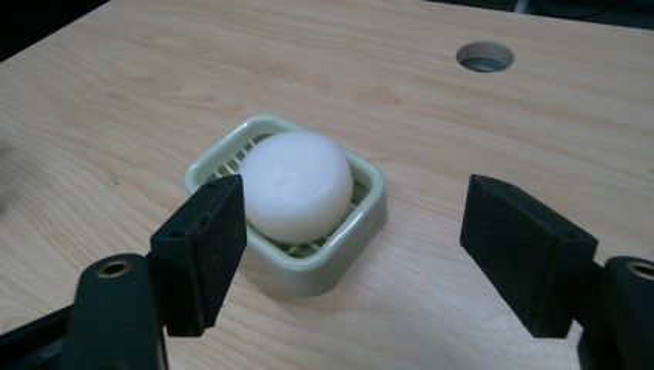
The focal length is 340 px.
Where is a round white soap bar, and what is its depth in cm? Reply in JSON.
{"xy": [293, 170], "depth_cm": 18.3}
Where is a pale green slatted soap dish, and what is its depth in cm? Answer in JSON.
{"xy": [309, 265], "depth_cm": 17.3}
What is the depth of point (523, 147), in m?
0.24
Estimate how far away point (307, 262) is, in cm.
17.4
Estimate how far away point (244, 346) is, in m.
0.18
